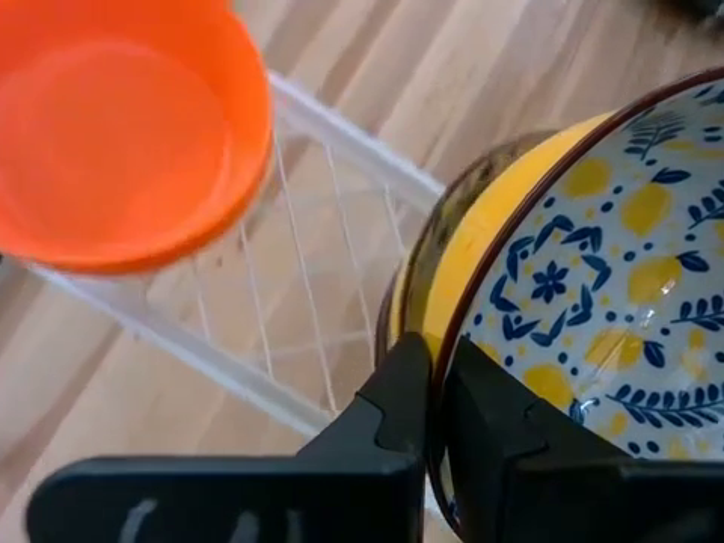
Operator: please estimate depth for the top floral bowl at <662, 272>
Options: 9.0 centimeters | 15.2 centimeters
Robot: 15.2 centimeters
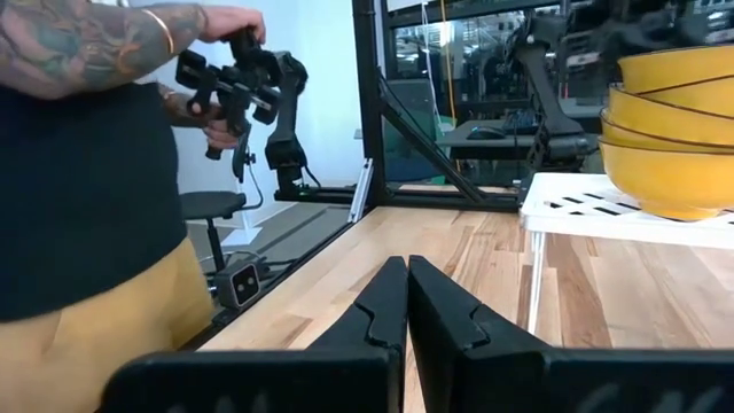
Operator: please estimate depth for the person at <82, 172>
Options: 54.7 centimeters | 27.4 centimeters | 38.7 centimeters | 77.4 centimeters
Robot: 38.7 centimeters
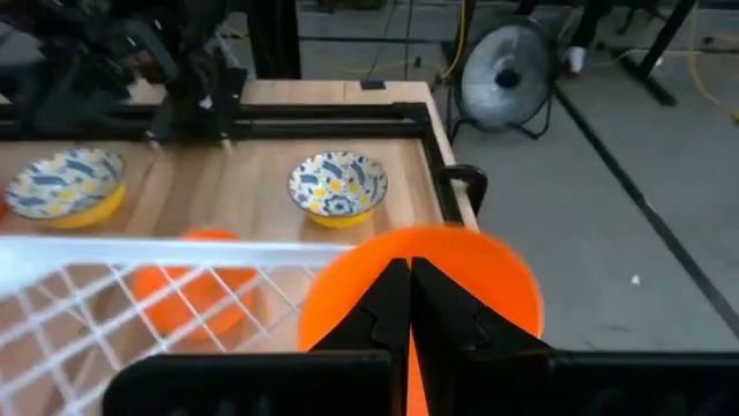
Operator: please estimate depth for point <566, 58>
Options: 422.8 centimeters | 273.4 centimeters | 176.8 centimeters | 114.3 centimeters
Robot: 273.4 centimeters
